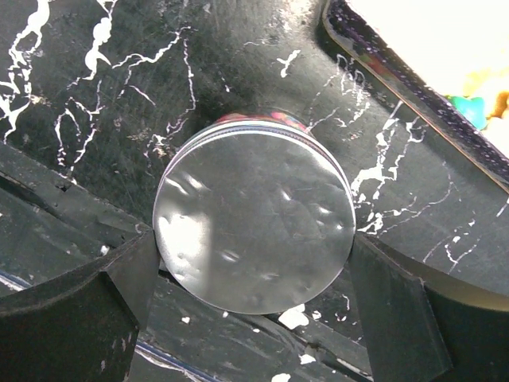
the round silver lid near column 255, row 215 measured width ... 8.0 centimeters
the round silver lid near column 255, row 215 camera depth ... 13.7 centimeters
